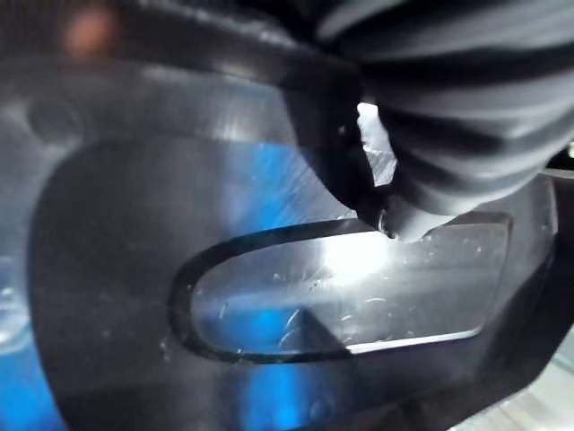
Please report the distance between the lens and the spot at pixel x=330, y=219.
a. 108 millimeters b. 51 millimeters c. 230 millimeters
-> a. 108 millimeters
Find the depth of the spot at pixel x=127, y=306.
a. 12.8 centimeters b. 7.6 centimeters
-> b. 7.6 centimeters
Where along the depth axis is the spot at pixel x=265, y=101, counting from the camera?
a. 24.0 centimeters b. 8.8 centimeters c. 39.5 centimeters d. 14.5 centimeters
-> b. 8.8 centimeters
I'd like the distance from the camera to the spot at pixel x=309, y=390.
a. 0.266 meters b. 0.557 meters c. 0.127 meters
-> c. 0.127 meters
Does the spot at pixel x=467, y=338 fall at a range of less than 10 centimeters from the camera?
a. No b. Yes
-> a. No
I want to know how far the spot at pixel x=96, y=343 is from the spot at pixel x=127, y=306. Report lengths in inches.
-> 0.5 inches
